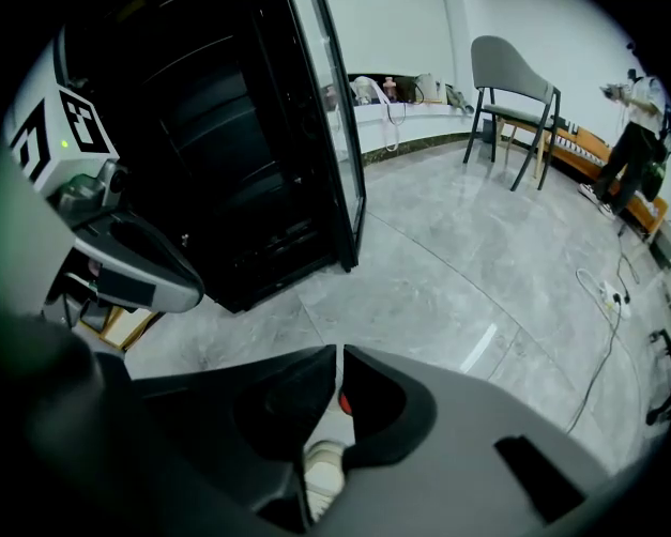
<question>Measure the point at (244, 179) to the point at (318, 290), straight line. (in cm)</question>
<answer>That's roughly 47.0 cm.</answer>
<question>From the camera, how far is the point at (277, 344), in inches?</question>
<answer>About 15.8 in.</answer>
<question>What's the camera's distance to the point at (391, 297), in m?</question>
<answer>The camera is 0.409 m from the point at (391, 297).</answer>
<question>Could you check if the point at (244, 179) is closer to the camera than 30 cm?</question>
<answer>no</answer>
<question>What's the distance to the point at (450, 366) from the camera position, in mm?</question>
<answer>Around 274 mm.</answer>
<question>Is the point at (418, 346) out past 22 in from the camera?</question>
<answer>no</answer>
